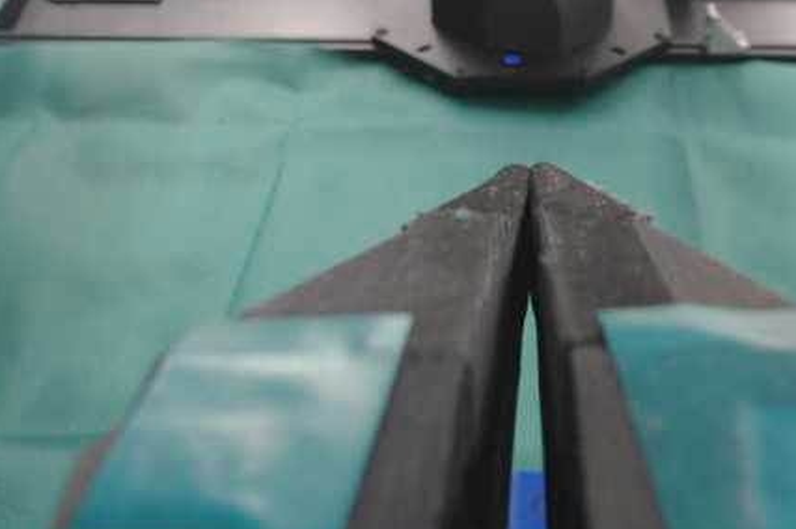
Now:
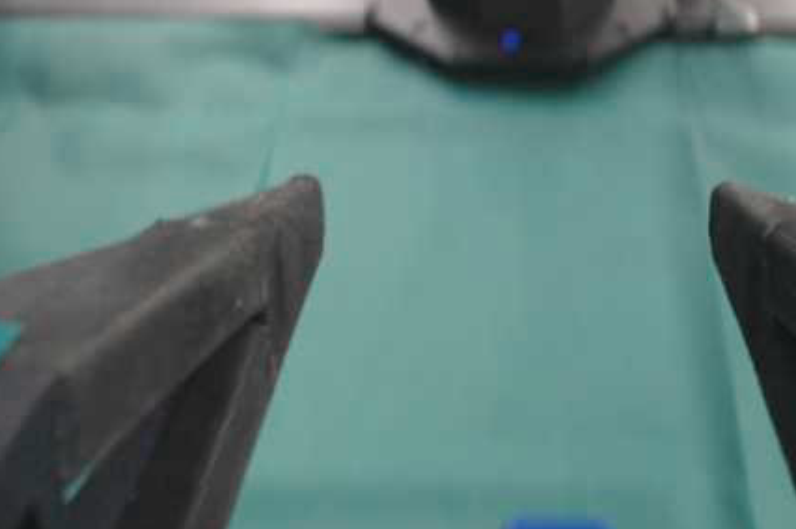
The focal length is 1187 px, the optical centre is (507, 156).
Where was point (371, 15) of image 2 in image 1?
[378, 39]
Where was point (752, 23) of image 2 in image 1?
[742, 46]
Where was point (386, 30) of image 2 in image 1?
[393, 52]
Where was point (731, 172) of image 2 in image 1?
[723, 181]
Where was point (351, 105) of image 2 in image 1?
[359, 120]
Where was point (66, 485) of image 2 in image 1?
on the gripper
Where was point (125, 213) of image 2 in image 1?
[144, 217]
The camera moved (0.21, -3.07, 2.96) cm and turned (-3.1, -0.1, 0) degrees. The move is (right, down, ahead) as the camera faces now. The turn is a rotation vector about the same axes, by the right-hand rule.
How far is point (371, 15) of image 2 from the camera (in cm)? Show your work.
Match in image 1: (378, 39)
Lens distortion: small
Corrected for the turn = (378, 39) rotated by (3.1, 0.1, 0) degrees = (379, -26)
Disparity in y = -26 - 15 = -41 px
Pixels from centre = -26 - 156 = -182 px
Depth = (focal length * move down - pixels from centre * move ahead) / disparity = (1187 * (-3.07) - (-182) * 2.96) / (-41) = (-3644.09 - (-538.72)) / (-41) = -3105.37 / (-41) = 75.7 cm
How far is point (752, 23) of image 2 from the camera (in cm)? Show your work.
Match in image 1: (742, 46)
Lens distortion: small
Corrected for the turn = (742, 46) rotated by (3.1, 0.1, 0) degrees = (746, -19)
Disparity in y = -19 - 23 = -42 px
Pixels from centre = -19 - 156 = -175 px
Depth = (focal length * move down - pixels from centre * move ahead) / disparity = (1187 * (-3.07) - (-175) * 2.96) / (-42) = (-3644.09 - (-518)) / (-42) = -3126.09 / (-42) = 74.4 cm
